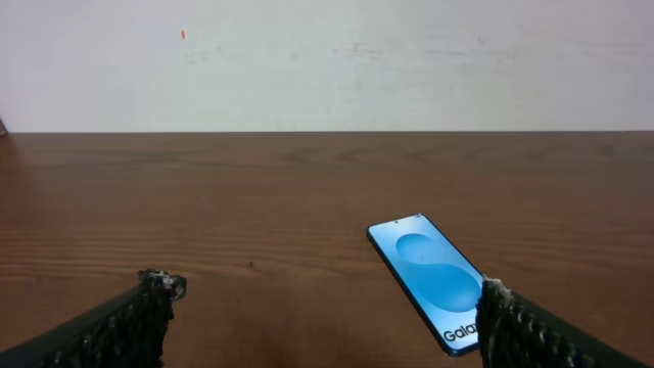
| the phone near (x=429, y=276) forward distance from tips along the gripper's axis | 170 millimetres |
| the phone near (x=429, y=276) side-to-side offset from the jaws | right: 94 millimetres |
